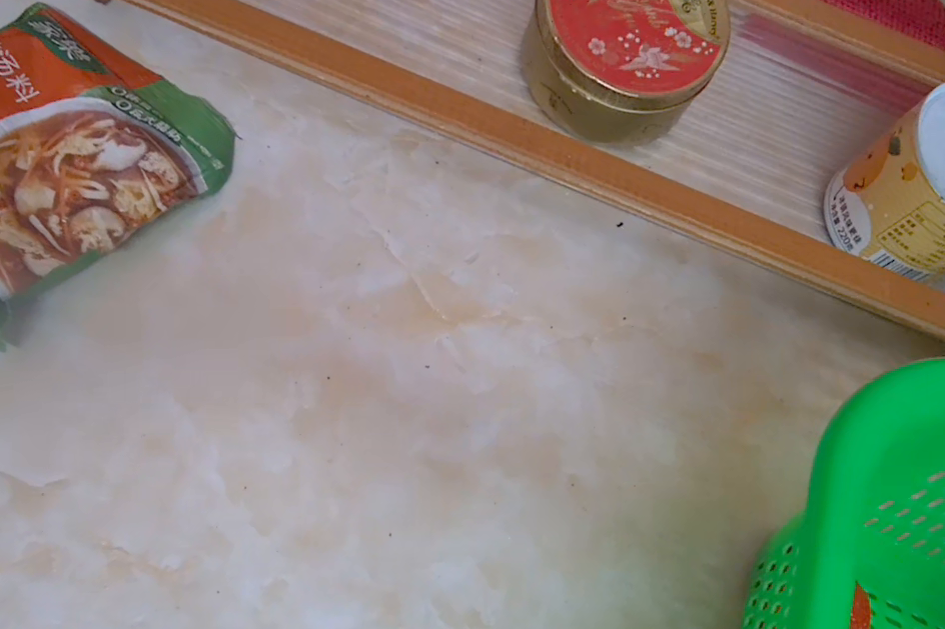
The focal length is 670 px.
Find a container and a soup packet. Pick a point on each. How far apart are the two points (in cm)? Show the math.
Container: pixel (627, 34), depth ≈ 33.0 cm
Soup packet: pixel (40, 147), depth ≈ 28.5 cm
Offset across the image ≈ 27.1 cm
Depth offset = 33.0 - 28.5 = 4.5 cm
Total distance = √(offset across the image² + depth offset²) = √(27.1² + 4.5²) = 27.5 cm
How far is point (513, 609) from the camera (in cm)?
26.7
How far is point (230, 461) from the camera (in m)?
0.271
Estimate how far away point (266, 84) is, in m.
0.341
